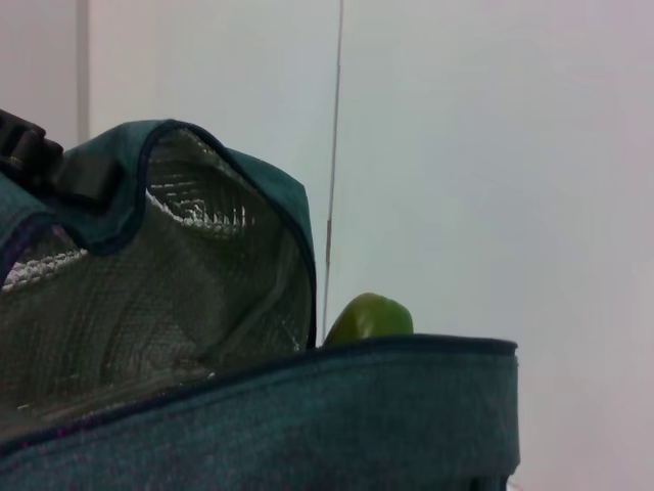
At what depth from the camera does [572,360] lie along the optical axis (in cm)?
37.9

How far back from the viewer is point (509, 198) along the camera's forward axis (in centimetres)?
39.8

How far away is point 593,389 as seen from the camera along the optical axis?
1.220 feet

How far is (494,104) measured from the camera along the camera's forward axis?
15.70 inches

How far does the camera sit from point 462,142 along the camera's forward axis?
42.1cm

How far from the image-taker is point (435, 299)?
1.488 feet

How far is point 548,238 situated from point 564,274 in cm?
2.4

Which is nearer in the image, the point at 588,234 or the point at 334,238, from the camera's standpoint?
the point at 588,234

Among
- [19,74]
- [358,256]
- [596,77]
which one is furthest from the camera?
[19,74]

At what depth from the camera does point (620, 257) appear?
34.9cm

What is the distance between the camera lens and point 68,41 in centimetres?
106.3

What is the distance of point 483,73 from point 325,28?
173 millimetres

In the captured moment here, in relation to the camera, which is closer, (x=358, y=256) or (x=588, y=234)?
(x=588, y=234)

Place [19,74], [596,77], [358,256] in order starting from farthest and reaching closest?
[19,74] → [358,256] → [596,77]

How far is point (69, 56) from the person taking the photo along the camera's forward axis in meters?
1.067

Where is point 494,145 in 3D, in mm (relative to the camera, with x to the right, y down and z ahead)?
(104, -66, 402)

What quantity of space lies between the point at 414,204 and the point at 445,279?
2.40 inches

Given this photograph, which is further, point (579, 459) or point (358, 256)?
point (358, 256)

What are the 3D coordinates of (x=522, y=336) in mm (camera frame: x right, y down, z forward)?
(122, 57, 403)

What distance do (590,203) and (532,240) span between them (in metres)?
0.043

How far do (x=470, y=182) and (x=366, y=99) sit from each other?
0.397ft

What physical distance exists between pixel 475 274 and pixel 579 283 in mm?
74

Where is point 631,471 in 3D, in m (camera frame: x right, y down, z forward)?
(0.172, 0.129, 0.361)
